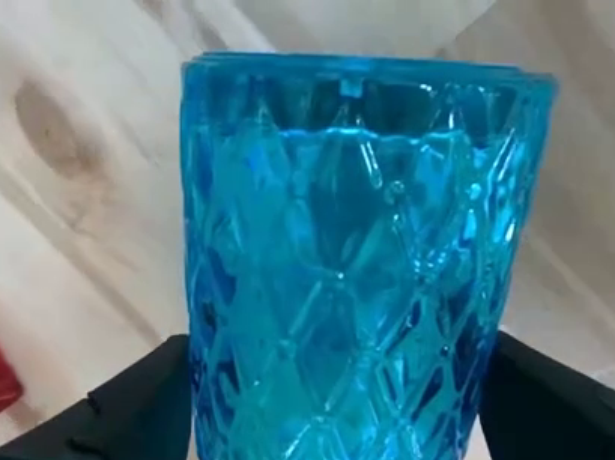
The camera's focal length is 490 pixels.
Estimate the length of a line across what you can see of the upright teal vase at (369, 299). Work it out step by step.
Real span ~ 5.6 cm
Endpoints: (186, 294), (505, 303)
Span in pixels = sqrt((505 - 186)**2 + (303 - 294)**2) = 319 px
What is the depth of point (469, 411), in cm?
8.9
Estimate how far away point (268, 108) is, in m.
0.067
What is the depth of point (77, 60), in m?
0.133
